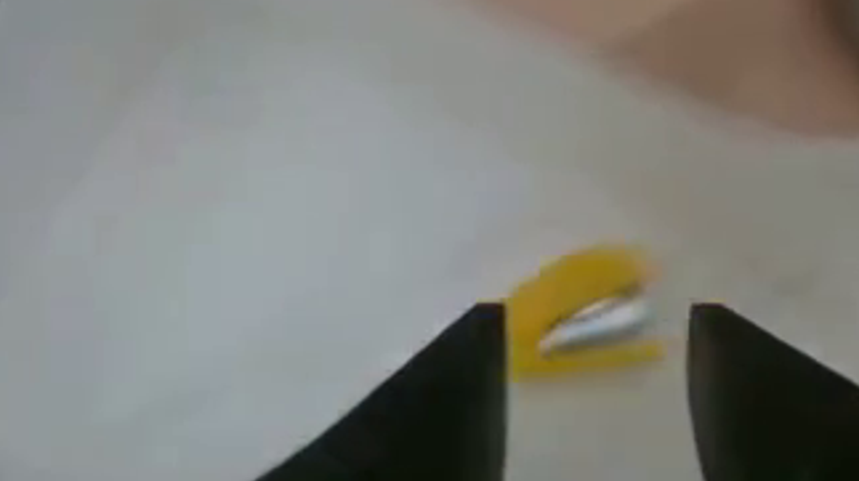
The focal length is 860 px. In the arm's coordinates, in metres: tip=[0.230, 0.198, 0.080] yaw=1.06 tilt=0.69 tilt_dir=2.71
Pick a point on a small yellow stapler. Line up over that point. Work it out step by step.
Small yellow stapler: at (581, 314)
Where the gripper would land: (597, 404)
Offset right in the image ≈ -0.003 m
Offset up in the image ≈ 0.020 m
Image right, in the arm's axes = (cos(yaw), sin(yaw)) = (cos(1.06), sin(1.06)) = (0.489, 0.872)
Image up, in the arm's axes = (-sin(yaw), cos(yaw)) = (-0.872, 0.489)
Move = offset right × image right + offset up × image up = -0.003 × (0.489, 0.872) + 0.020 × (-0.872, 0.489) = (-0.019, 0.007) m
Target = tip + move = (0.230, 0.198) + (-0.019, 0.007) = (0.211, 0.205) m
Length of the move = √((-0.019)² + 0.007²) = 0.02025 m
Lined up to begin with (within 0.02 m)? 0.02025 ≥ 0.02, so no
